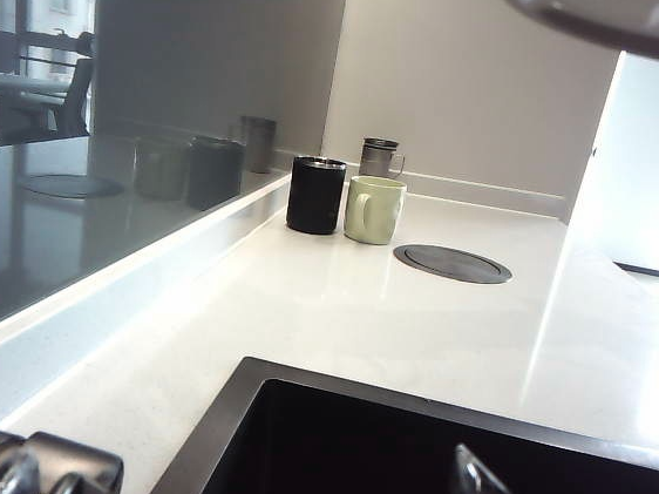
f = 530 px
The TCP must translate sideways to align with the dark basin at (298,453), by 11 millimeters right.
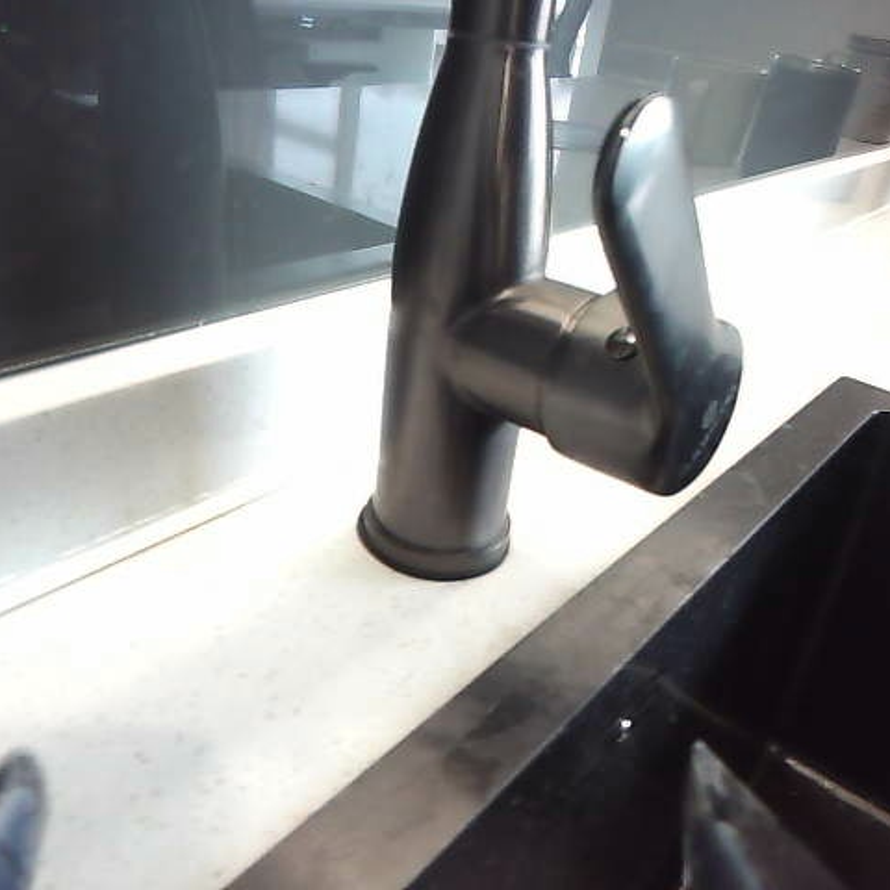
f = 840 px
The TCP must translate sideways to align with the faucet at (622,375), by 47 millimeters right.
